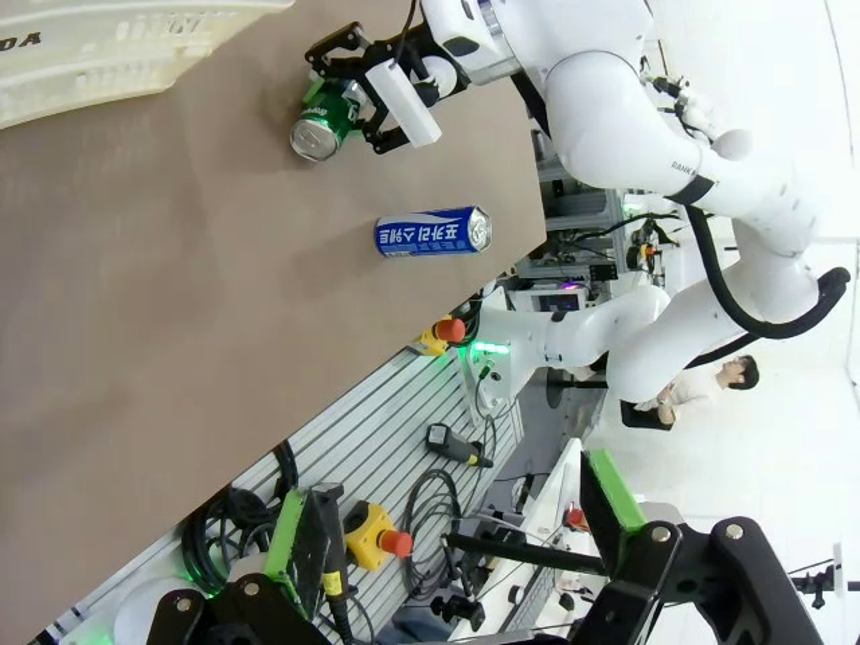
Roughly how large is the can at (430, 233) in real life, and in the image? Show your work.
Physical size ≈ 13.9 cm
Edge pixels: (375, 240), (491, 227)
Size in pixels = sqrt((491 - 375)^2 + (240 - 227)^2) = 117 px
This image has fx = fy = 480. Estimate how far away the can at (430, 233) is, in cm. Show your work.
Distance = focal length * physical size / size in pixels = 480 * 13.9 / 117 = 57.0 cm
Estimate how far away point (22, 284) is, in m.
0.248
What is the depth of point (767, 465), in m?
2.903
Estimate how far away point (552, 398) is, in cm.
363.5
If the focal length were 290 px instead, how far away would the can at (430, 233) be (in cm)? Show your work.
Distance = focal length * physical size / size in pixels = 290 * 13.9 / 117 = 34.5 cm
